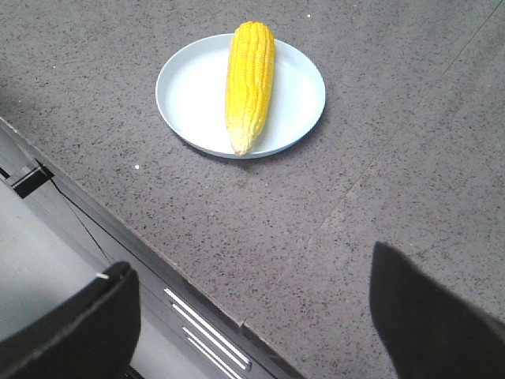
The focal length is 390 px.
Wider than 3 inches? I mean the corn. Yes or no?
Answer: no
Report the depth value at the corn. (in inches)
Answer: The corn lies at roughly 15.2 inches from the camera.
